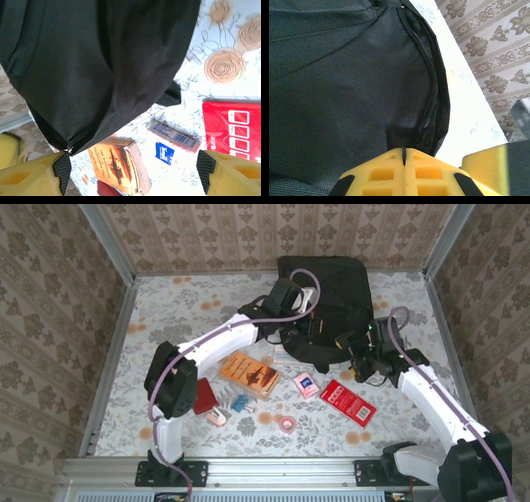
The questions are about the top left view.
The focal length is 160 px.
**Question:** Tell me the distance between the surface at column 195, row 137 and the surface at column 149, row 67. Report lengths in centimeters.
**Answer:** 13.8

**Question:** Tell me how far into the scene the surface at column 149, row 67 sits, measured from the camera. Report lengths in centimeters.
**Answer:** 13.7

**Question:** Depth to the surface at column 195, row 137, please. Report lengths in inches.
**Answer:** 8.7

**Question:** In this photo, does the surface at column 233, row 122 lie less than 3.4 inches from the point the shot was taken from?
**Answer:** No.

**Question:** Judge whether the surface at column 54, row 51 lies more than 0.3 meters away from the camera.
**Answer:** No.

